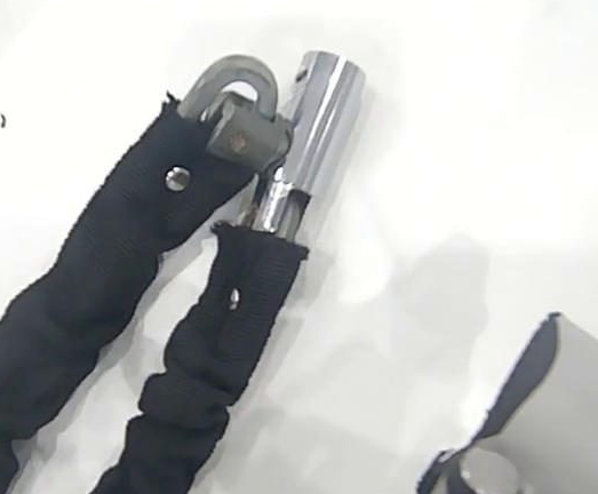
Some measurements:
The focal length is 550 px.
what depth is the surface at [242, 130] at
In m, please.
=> 0.142 m.
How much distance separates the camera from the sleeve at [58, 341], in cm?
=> 15.5 cm.
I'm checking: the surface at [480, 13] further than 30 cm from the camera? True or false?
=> False.
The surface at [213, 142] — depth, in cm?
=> 13.9 cm.
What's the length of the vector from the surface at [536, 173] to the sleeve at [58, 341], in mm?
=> 143 mm.
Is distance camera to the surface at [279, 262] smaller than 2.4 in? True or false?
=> False.
